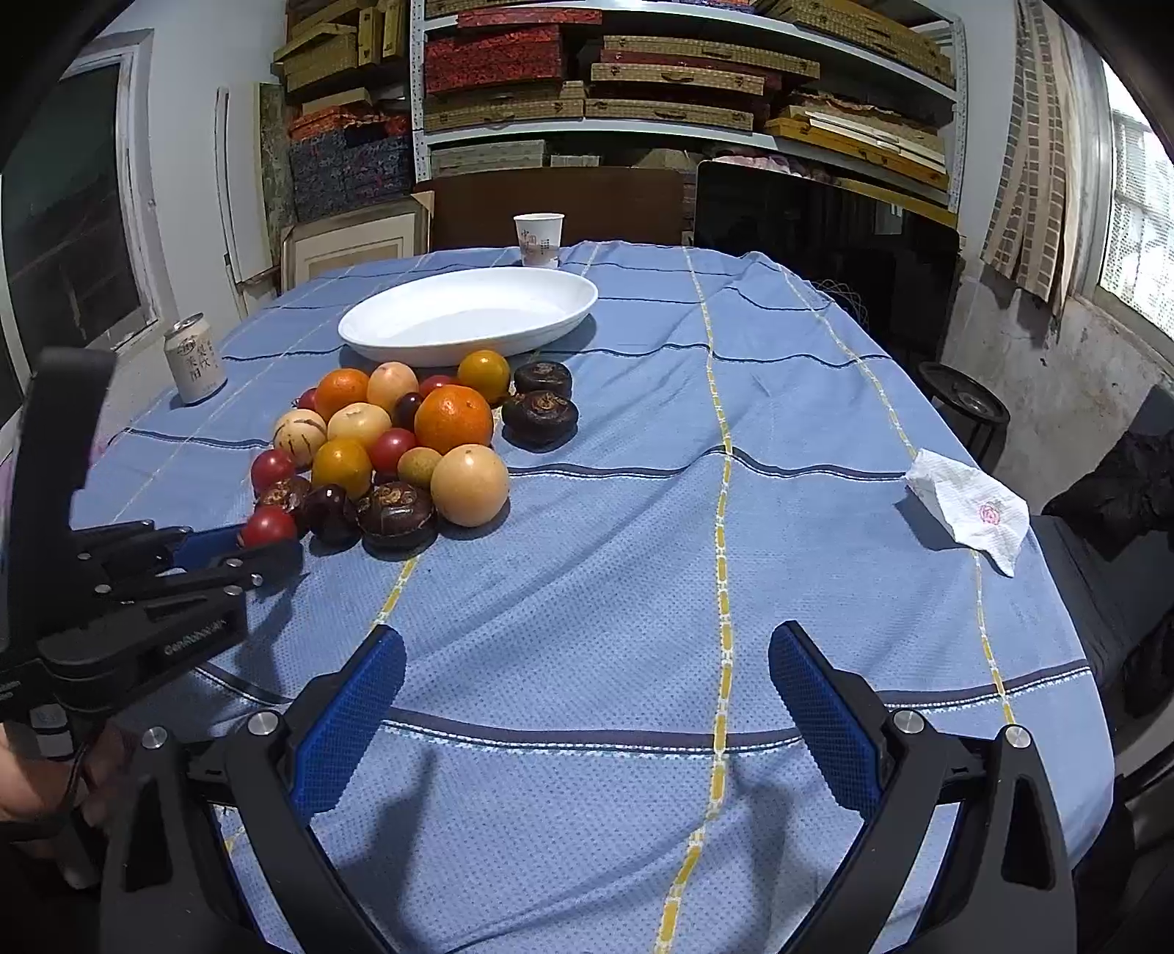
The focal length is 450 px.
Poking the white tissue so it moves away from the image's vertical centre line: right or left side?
Left
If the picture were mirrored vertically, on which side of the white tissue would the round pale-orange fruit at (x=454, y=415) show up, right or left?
Left
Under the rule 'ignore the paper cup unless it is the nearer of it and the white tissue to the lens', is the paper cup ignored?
Yes
